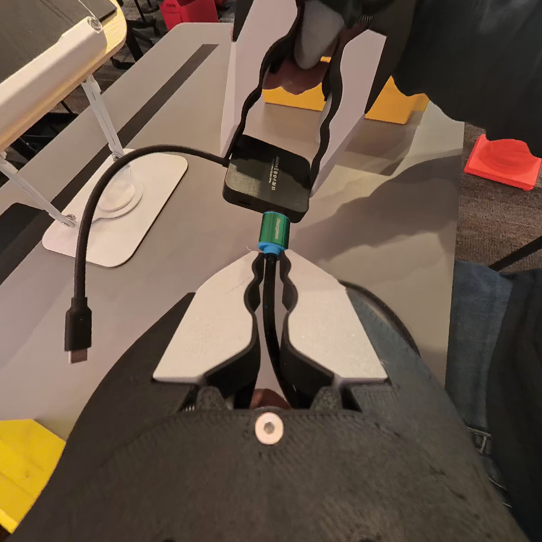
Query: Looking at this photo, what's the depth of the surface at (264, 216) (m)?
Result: 0.147 m
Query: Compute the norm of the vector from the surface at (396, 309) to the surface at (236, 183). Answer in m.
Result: 0.219 m
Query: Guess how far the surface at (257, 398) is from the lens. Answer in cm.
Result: 23.3 cm
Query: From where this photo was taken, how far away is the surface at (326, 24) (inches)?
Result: 5.9 in
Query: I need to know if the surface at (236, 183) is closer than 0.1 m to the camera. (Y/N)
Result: N
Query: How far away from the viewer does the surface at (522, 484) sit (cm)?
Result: 18.0 cm
